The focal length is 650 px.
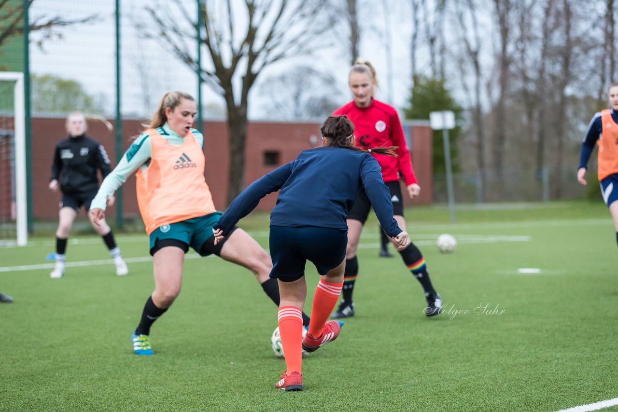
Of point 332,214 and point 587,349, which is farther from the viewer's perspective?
point 587,349

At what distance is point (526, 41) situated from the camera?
36625 mm

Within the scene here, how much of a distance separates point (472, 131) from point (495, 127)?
6.93 m

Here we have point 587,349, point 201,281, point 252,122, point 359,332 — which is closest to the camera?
point 587,349

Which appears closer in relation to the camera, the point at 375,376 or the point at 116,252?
the point at 375,376

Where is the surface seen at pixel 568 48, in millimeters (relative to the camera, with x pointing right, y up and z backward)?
(13488, 8153, -33812)

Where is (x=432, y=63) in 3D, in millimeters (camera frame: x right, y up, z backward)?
(7689, 8863, -40625)

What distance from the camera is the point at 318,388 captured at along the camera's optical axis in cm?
381

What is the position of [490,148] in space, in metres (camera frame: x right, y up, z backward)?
(14.86, 4.72, -53.28)

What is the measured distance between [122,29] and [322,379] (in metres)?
14.1

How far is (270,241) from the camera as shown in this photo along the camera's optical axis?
3.73m

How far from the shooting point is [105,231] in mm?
8555

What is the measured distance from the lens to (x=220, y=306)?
6633 mm

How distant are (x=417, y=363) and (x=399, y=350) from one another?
373 mm

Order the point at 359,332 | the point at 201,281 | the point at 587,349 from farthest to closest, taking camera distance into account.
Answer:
1. the point at 201,281
2. the point at 359,332
3. the point at 587,349

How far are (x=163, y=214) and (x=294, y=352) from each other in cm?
149

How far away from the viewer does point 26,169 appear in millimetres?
15281

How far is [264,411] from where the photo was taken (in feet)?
11.1

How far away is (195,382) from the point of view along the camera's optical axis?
3977 millimetres

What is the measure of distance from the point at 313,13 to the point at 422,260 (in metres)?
15.6

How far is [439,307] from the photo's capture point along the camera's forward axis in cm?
589

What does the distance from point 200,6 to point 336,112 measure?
12329mm

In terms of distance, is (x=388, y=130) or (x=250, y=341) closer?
(x=250, y=341)
